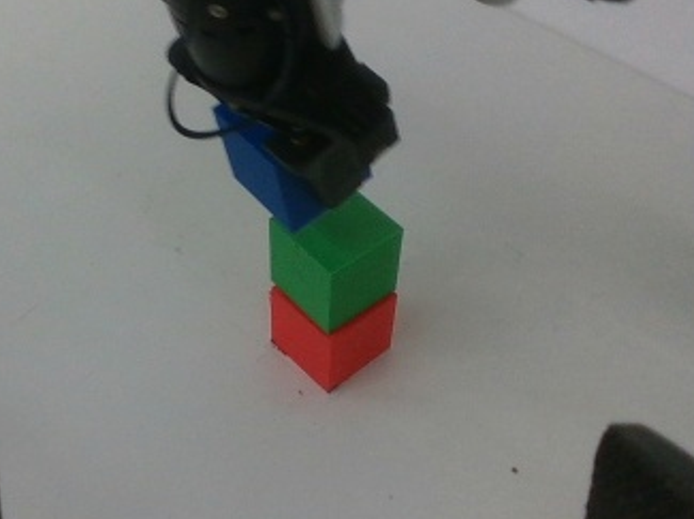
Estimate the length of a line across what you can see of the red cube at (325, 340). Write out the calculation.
Real size ≈ 6.8 cm
Edge pixels: (271, 337), (389, 344)
Size in the image = √((389 − 271)² + (344 − 337)²) = 118 px
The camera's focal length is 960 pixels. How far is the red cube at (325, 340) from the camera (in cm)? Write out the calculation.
Distance = focal length × real size / size in the image = 960 × 6.8 / 118 = 55.3 cm
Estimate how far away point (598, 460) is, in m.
0.11
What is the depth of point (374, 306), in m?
0.52
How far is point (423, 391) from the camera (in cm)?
54.8
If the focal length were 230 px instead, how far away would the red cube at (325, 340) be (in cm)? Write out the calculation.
Distance = focal length × real size / size in the image = 230 × 6.8 / 118 = 13.3 cm
